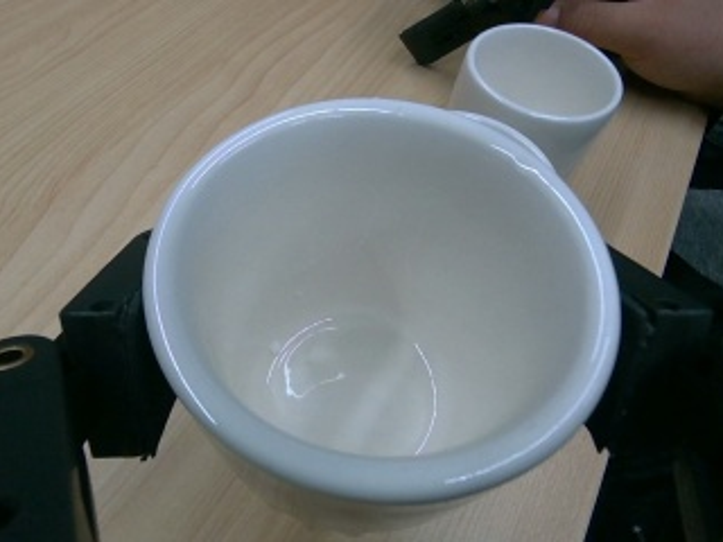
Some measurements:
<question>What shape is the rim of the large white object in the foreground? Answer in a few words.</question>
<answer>Round, like a circle</answer>
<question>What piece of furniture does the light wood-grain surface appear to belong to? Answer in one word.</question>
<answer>Table</answer>
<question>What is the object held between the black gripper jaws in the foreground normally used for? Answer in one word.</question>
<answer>Drinking</answer>
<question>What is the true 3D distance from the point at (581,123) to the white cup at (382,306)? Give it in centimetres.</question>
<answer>11.8</answer>
